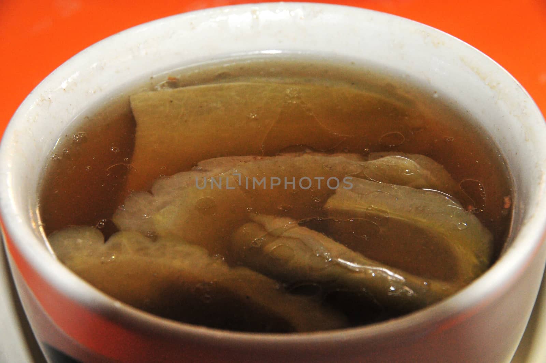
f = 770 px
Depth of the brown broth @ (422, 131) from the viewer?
roughly 163 mm
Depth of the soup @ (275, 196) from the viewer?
roughly 142 mm
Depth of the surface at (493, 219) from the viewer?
roughly 137 mm
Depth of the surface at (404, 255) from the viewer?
roughly 130 mm
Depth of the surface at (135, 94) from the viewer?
roughly 169 mm
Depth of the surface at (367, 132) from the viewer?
roughly 162 mm
